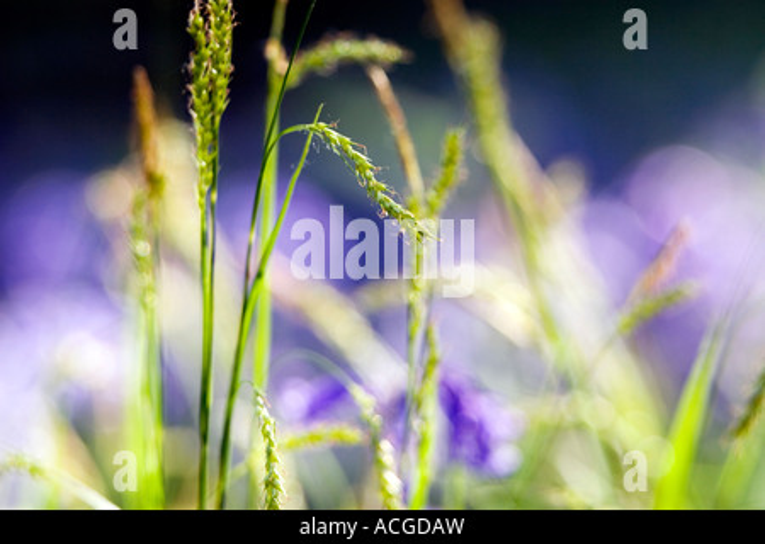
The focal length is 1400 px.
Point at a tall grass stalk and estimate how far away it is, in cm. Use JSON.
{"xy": [147, 300], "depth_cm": 55.7}
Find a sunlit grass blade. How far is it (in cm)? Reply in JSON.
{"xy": [245, 325], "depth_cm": 52.6}
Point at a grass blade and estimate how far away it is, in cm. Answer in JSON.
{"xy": [691, 422], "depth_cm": 59.1}
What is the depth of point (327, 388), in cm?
67.9
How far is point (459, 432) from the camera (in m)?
0.654
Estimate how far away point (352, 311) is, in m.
0.739
